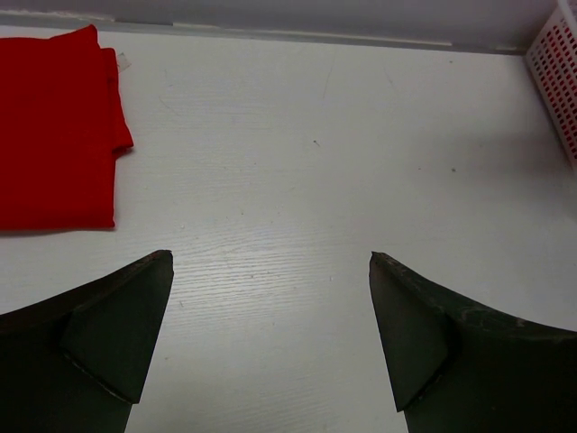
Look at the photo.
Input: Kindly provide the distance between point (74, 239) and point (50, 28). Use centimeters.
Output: Approximately 28.0 cm.
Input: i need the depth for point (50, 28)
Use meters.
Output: Somewhere near 0.436 m.
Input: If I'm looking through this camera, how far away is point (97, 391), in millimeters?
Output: Roughly 93 mm from the viewpoint.
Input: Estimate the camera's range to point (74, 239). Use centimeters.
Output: Point (74, 239) sits about 35.9 cm away.
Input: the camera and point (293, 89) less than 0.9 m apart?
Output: yes
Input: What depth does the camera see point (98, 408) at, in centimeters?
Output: Its depth is about 9.3 cm.
